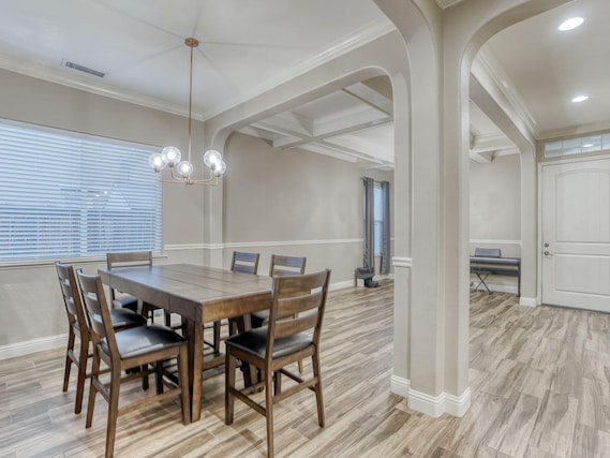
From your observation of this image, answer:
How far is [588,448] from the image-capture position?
5.95ft

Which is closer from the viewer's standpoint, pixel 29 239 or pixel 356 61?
pixel 356 61

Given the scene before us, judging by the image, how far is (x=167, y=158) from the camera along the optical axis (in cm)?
278

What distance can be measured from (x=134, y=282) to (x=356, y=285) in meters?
5.07

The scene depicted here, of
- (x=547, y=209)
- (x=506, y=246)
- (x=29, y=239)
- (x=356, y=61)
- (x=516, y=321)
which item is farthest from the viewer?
(x=506, y=246)

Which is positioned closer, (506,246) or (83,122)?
(83,122)

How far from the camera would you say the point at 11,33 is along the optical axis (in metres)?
2.71

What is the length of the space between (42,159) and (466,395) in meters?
4.22

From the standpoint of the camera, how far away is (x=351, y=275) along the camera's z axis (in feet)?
22.5

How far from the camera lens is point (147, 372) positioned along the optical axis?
211cm

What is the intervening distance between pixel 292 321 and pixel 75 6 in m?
2.63

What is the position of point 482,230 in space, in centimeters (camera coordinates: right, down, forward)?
(343, 2, 640)

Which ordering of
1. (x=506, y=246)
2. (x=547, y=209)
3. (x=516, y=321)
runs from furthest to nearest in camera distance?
(x=506, y=246) > (x=547, y=209) > (x=516, y=321)

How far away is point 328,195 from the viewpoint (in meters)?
6.41

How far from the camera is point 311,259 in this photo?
6073 mm

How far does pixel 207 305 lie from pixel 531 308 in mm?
5149

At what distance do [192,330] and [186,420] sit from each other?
530 millimetres

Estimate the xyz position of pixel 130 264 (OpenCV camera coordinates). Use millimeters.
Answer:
(-1854, 375, 3581)

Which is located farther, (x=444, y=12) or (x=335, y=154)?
(x=335, y=154)

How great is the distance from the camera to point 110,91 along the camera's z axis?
3.66m

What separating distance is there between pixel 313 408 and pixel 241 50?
290 centimetres

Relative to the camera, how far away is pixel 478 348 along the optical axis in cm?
336

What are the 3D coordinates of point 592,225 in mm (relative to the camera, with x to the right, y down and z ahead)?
(4152, -47, 4786)
